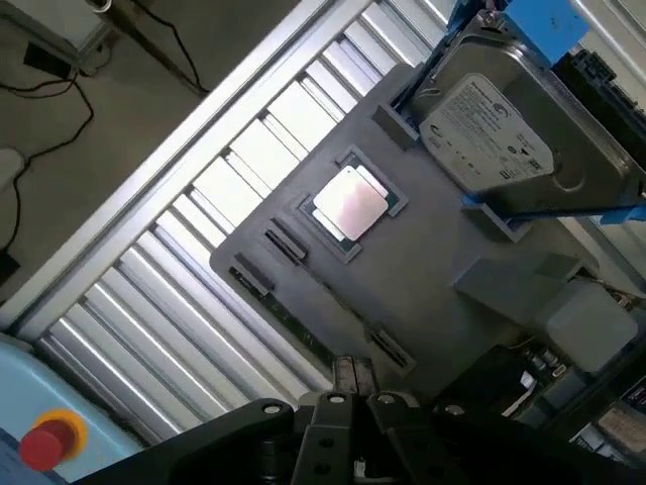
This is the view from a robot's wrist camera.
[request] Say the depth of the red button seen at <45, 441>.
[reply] 25.4 cm.
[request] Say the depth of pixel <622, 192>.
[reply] 15.8 cm.
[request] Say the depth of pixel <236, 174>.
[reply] 29.8 cm.
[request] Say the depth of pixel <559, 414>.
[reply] 30.0 cm.
